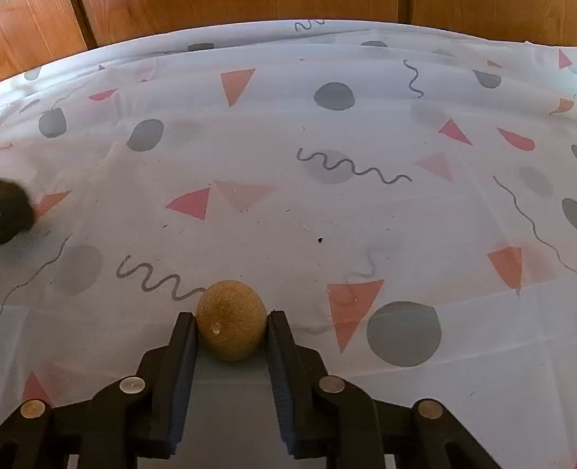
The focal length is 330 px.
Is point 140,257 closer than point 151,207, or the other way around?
point 140,257

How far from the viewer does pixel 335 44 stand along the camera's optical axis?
0.29 m

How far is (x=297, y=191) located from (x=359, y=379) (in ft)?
0.32

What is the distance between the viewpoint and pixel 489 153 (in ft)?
0.64

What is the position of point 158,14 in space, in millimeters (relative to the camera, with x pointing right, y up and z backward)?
(-137, 255, -300)

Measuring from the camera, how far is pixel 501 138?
0.21 m

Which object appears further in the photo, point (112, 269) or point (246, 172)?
point (246, 172)

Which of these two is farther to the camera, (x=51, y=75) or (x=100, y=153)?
(x=51, y=75)

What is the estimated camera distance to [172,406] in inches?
2.69

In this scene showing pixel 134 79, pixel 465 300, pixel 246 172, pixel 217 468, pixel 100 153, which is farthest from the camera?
pixel 134 79

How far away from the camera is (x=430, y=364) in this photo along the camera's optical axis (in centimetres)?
11.0

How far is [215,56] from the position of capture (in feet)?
0.93

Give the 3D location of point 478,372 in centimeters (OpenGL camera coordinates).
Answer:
(7.6, -5.2, -10.6)

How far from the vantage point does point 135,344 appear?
116 millimetres

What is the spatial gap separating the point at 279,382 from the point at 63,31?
44.9cm

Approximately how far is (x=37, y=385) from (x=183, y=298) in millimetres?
76

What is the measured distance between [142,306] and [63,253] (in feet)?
0.20

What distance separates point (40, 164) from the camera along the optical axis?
0.648 feet

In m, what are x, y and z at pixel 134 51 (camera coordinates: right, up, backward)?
(-0.166, 0.211, -0.306)

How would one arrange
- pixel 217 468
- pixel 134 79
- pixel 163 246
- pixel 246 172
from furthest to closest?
pixel 134 79
pixel 246 172
pixel 163 246
pixel 217 468

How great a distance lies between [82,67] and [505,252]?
1.434 feet

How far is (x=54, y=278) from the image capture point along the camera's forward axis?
0.441 ft

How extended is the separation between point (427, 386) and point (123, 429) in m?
0.10
